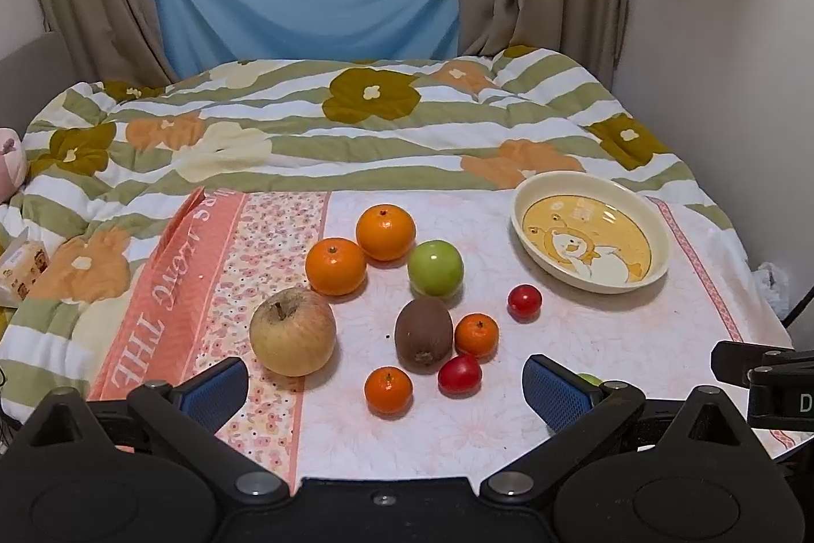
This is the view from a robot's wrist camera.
estimated width of the green apple at (435, 264)	0.050 m
